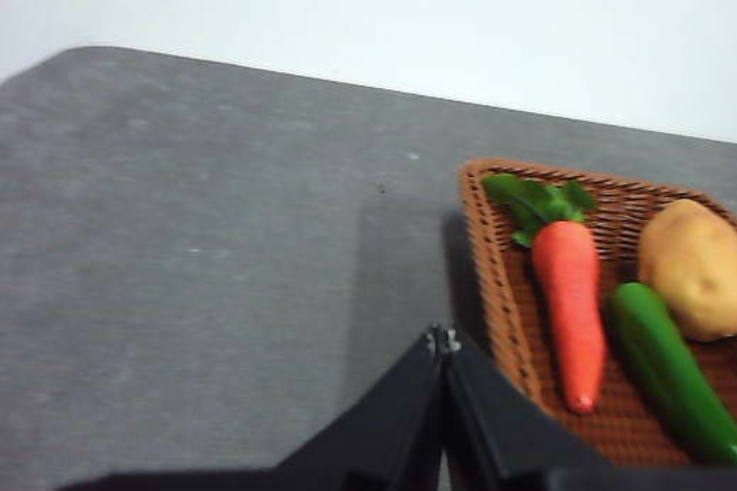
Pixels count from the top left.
### What lateral offset do the fingertips have to make up to be aligned with the yellow-brown oval potato at (700,268) in centimetres? Just the number. Use signs: + is right.
14.5

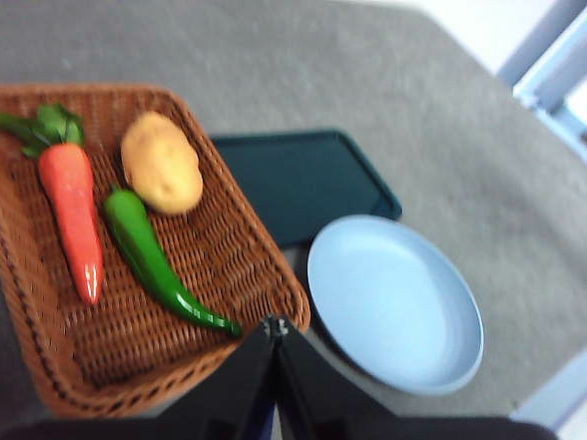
### What lateral offset do the fingertips have to make up to be aligned with the pepper at (153,261) in centimetres? Just the number. Count right as positive.
-9.5

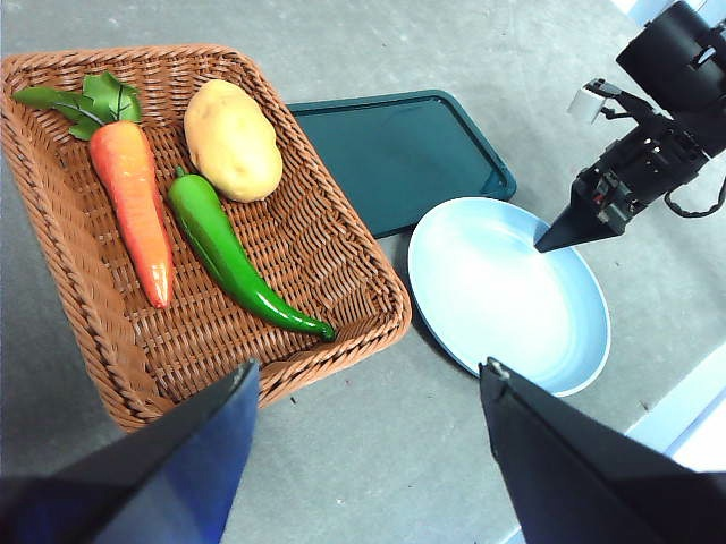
### What lateral offset do the fingertips have to make up to be aligned with the dark tray at (397,147) in centimetres? Just the number. Positive means right.
2.7

